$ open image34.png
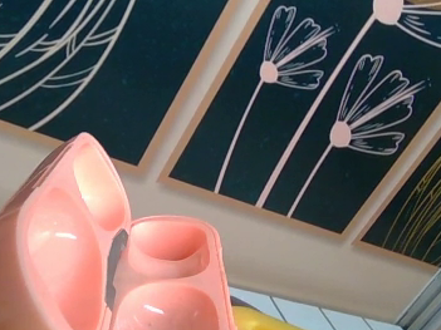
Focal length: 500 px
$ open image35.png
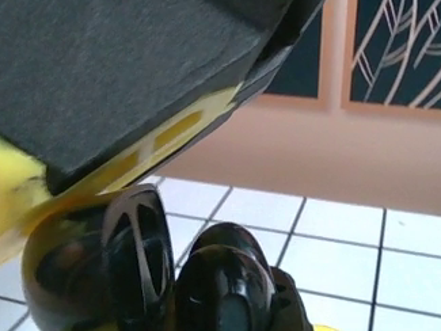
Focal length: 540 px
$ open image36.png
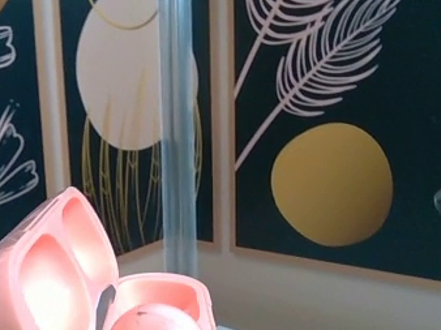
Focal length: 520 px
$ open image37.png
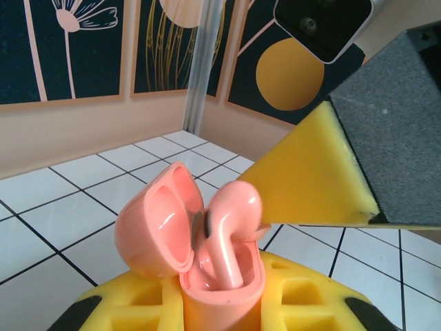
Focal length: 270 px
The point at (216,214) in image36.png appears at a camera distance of 34.6 inches.
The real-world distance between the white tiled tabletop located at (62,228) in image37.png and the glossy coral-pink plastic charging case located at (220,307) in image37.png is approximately 15.4 inches.
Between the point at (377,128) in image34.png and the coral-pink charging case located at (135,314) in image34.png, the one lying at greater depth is the point at (377,128) in image34.png.
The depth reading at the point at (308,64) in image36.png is 30.2 inches.
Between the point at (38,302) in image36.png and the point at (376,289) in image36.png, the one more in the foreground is the point at (38,302) in image36.png.
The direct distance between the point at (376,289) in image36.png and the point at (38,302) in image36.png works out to 29.3 inches.
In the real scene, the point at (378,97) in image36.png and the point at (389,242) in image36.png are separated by 7.8 inches, point to point.
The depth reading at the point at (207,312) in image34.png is 3.1 inches.
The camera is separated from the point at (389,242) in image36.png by 29.1 inches.
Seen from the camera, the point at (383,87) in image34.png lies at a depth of 25.9 inches.
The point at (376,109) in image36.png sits 28.7 inches from the camera.
